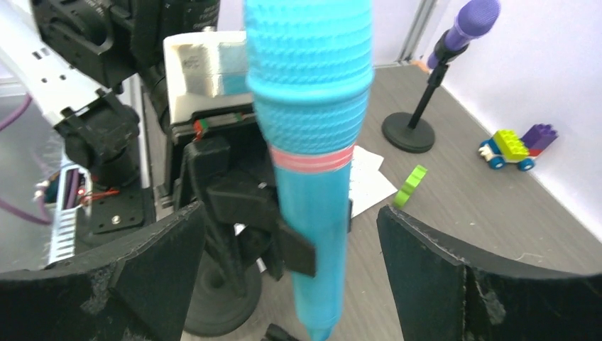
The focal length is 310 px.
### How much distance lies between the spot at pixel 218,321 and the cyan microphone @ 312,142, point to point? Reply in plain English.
I get 0.30m.

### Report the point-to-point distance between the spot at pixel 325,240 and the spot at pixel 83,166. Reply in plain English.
That's roughly 0.39m.

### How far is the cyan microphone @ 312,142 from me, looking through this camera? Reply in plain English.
I'd say 0.11m.

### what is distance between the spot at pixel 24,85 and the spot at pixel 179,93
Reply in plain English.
The distance is about 0.32m.

